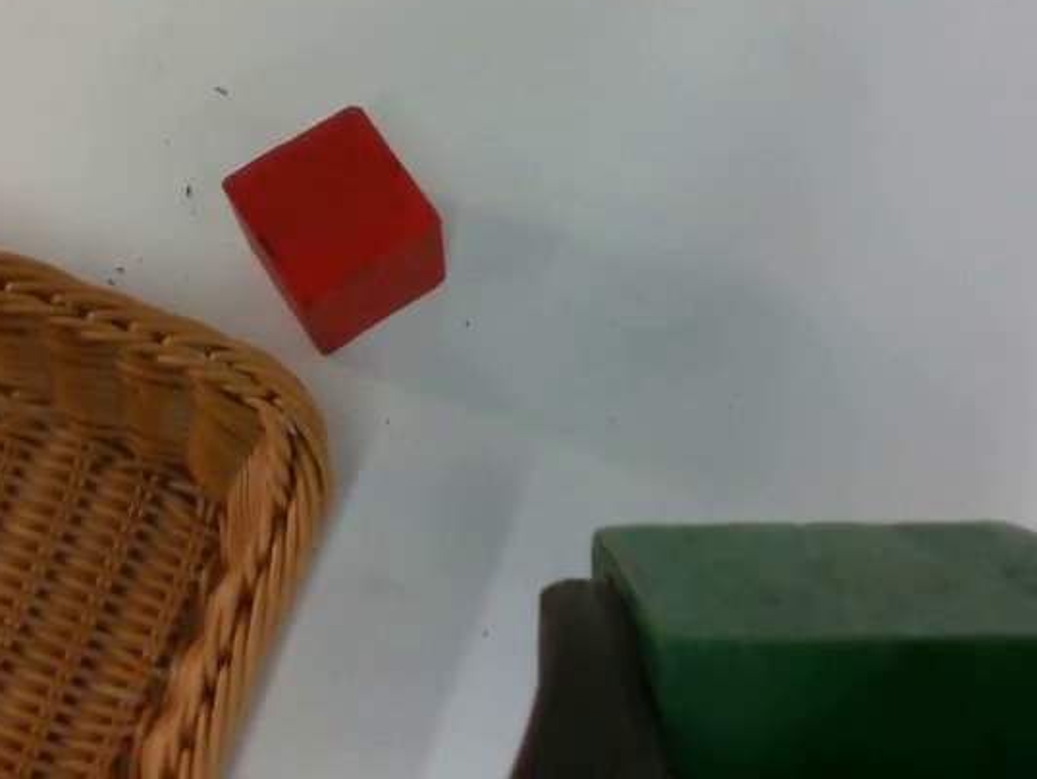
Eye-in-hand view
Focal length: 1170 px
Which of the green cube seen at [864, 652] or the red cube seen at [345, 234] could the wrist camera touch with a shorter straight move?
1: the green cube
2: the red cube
1
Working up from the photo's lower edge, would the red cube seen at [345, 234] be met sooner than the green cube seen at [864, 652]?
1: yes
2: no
2
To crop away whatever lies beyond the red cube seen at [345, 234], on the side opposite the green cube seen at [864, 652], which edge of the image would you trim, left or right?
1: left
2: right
1
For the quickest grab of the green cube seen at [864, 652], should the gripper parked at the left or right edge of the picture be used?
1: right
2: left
1
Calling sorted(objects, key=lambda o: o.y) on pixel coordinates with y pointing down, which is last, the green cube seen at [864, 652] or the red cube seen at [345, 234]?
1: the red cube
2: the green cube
2
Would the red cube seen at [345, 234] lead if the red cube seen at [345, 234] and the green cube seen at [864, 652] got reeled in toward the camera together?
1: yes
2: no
2
